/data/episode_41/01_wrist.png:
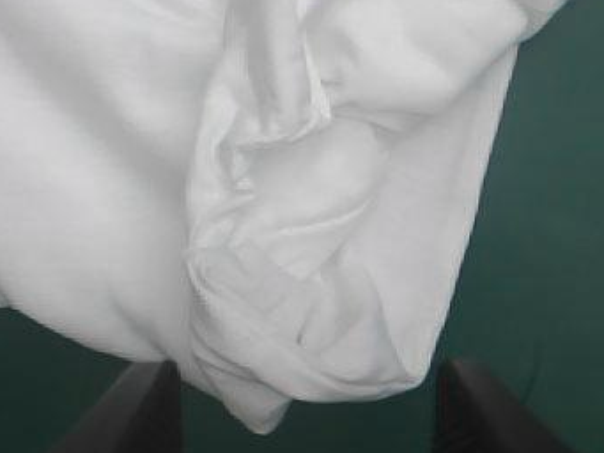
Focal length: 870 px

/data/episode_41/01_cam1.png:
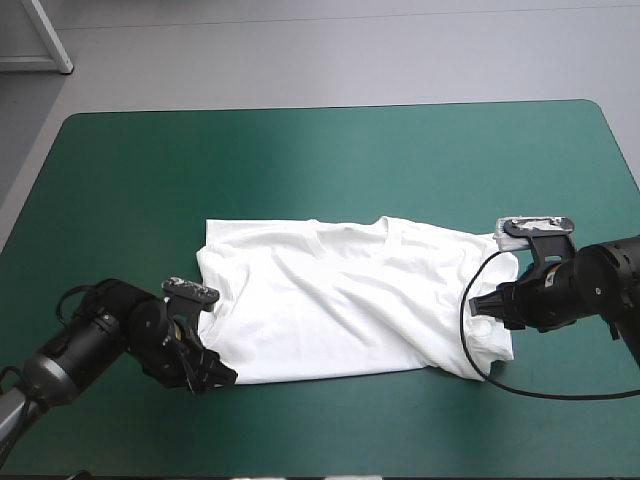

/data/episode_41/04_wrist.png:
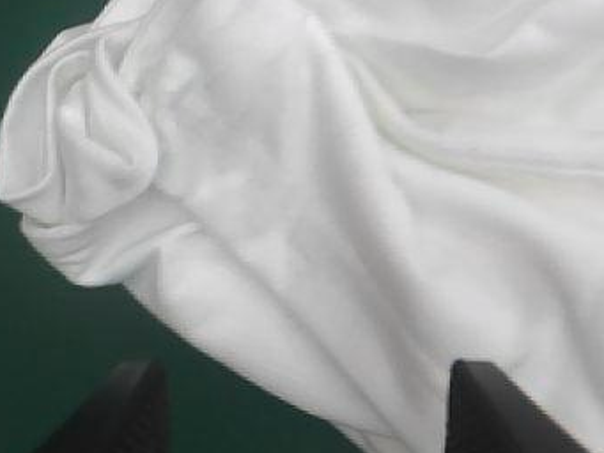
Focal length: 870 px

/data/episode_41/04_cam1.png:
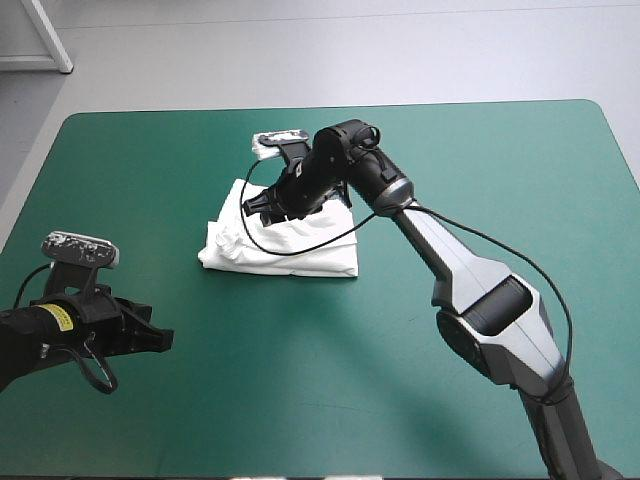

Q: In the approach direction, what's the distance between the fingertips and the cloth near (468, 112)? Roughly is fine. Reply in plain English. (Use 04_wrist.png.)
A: That'd be 0.10m.
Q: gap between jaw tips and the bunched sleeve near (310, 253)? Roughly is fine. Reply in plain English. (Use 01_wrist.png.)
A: My estimate: 0.13m.
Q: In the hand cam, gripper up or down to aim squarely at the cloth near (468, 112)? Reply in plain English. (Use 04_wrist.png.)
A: Up, in the image.
